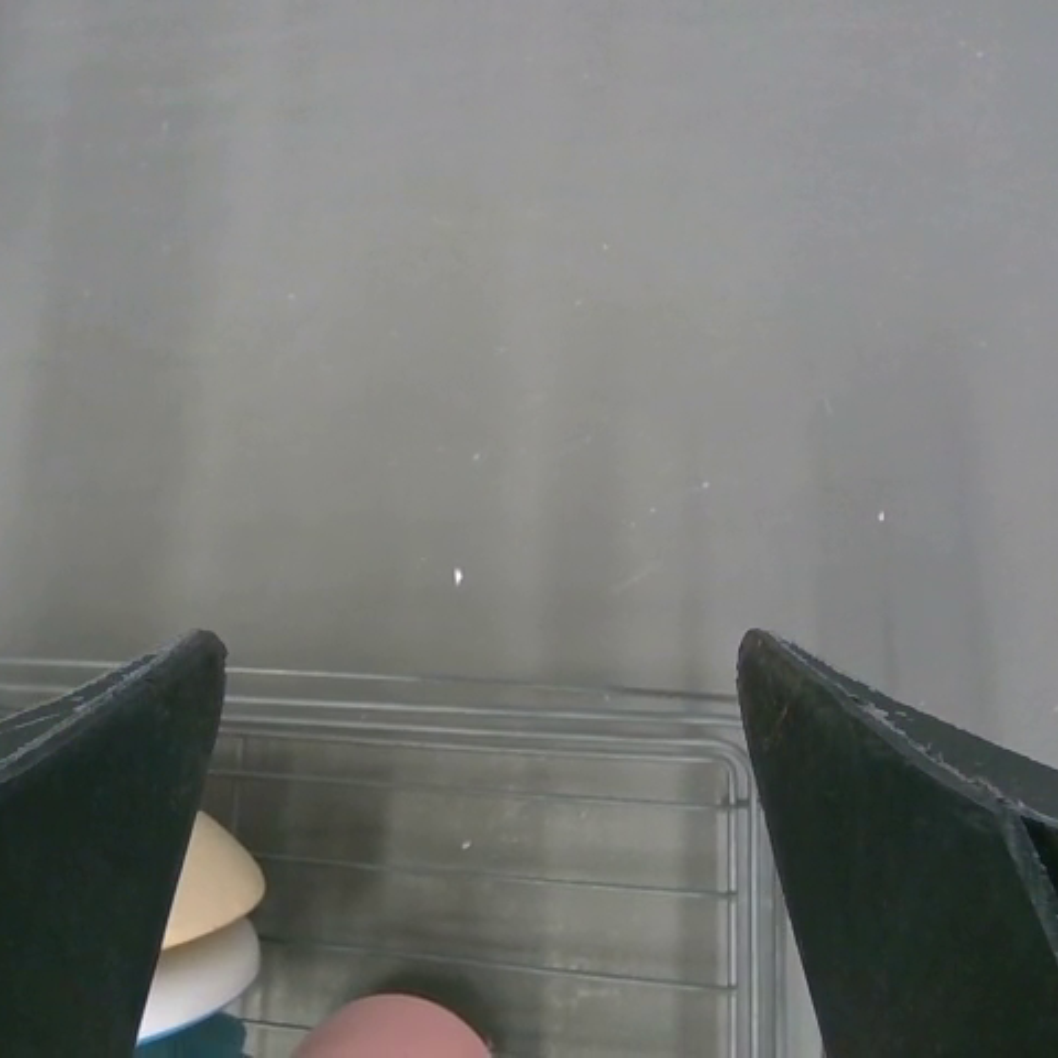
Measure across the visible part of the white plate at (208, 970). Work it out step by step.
Real size ≈ 2.0 cm
Edge pixels: (180, 947), (208, 1014)
Size in the image = √((208 - 180)² + (1014 - 947)²) = 73 px
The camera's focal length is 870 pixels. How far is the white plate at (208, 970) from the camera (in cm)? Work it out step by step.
Distance from the camera = focal length · real size / size in the image = 870 · 2.0 / 73 = 23.8 cm
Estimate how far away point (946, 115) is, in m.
0.36
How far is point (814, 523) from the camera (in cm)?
33.6
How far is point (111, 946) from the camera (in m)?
0.10
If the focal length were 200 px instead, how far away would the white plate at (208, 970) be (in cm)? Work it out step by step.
Distance from the camera = focal length · real size / size in the image = 200 · 2.0 / 73 = 5.5 cm
